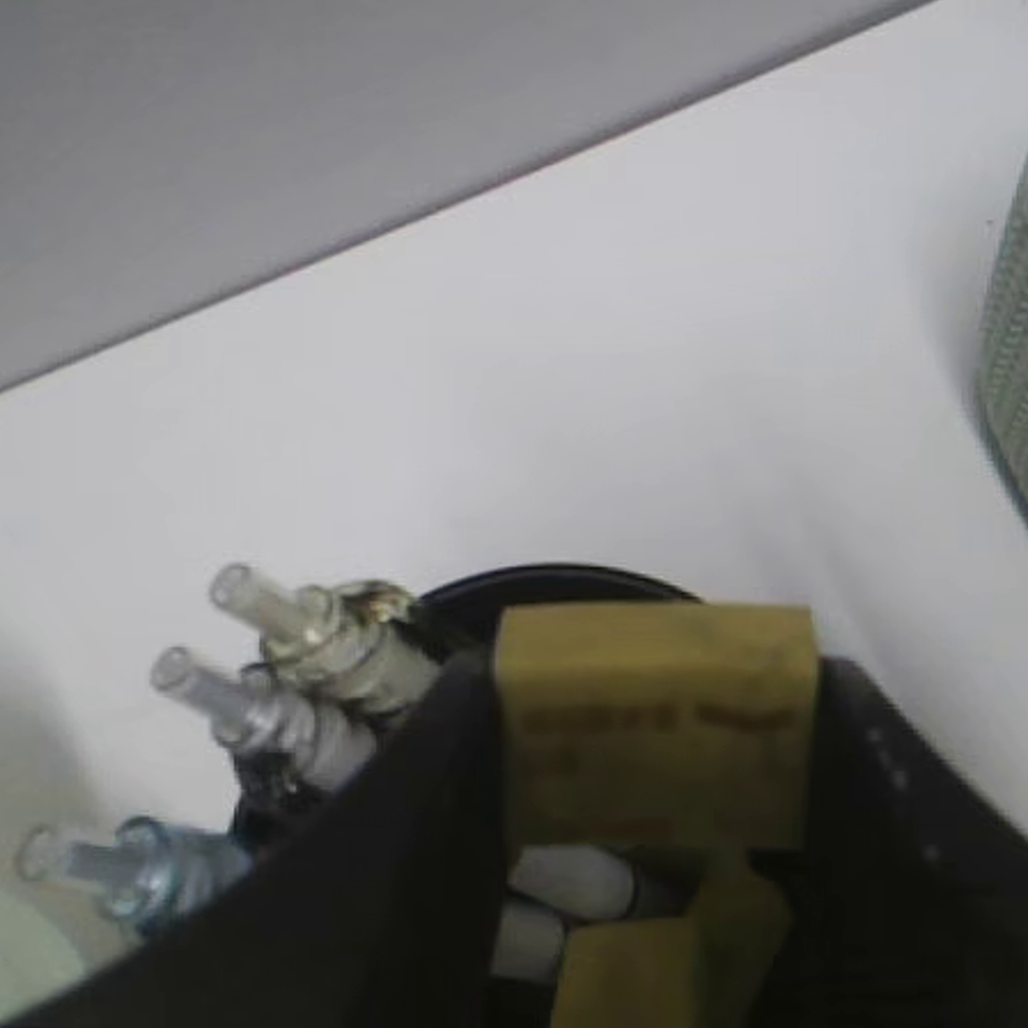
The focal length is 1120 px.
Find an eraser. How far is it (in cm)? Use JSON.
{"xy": [655, 719], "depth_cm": 10.8}
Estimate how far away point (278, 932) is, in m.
0.070
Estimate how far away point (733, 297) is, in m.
0.290
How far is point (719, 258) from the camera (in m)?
0.295
